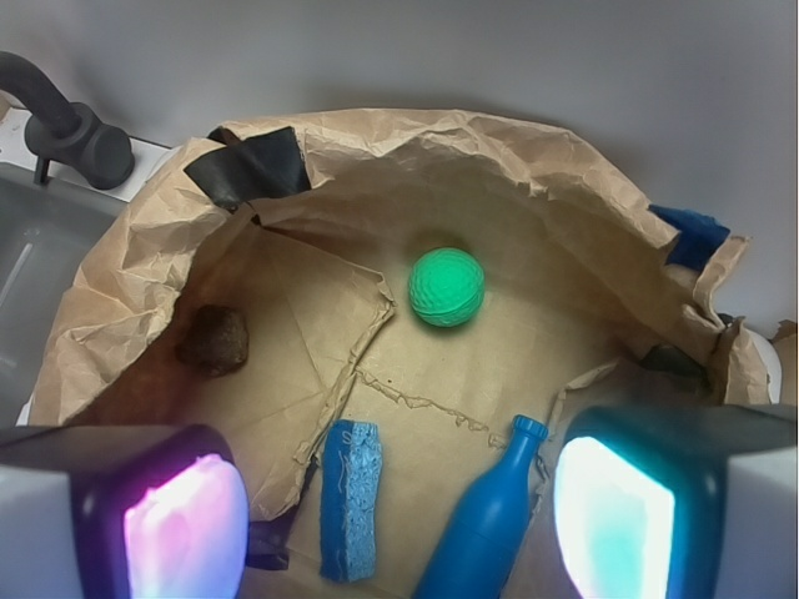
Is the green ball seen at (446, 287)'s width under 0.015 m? no
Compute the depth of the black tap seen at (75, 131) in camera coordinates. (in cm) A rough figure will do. about 24 cm
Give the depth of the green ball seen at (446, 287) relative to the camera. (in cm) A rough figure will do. about 20 cm
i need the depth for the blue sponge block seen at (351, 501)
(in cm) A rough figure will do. about 18 cm
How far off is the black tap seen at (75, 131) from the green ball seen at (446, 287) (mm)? about 245 mm
